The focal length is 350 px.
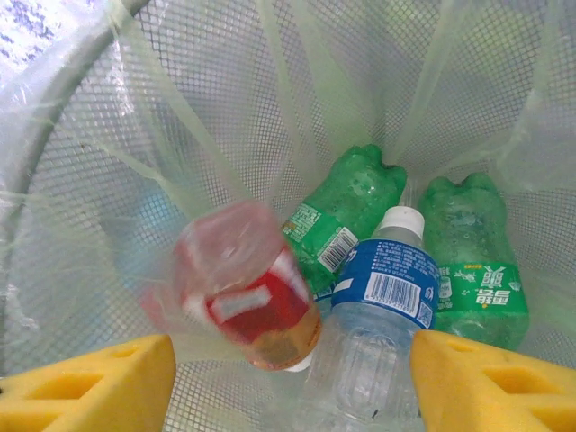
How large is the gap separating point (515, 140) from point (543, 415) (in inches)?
7.44

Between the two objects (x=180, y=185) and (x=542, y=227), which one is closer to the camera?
(x=180, y=185)

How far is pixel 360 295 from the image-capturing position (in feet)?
0.653

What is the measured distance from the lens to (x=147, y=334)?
15.9cm

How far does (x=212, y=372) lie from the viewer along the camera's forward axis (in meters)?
0.202

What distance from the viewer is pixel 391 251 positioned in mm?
211

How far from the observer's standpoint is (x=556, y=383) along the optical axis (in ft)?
0.208

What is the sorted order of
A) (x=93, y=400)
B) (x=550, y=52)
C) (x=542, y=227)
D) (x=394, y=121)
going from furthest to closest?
1. (x=394, y=121)
2. (x=542, y=227)
3. (x=550, y=52)
4. (x=93, y=400)

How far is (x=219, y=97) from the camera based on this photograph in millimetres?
180

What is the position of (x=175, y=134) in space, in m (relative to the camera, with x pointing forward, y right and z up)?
(0.169, -0.055, 0.040)

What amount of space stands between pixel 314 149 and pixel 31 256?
19.8cm

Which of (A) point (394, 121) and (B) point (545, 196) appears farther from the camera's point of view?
(A) point (394, 121)

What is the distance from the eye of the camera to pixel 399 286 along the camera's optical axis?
19.6cm

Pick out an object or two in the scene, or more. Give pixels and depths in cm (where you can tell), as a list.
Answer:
- red-labelled bottle (245, 288)
- clear blue-labelled bottle (378, 298)
- bin (181, 118): 16.8 cm

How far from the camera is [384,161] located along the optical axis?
301mm

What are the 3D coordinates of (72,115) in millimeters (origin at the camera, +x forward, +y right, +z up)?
(133, -83, 38)

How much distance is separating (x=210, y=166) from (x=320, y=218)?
0.093m

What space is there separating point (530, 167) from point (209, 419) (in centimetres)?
22.7
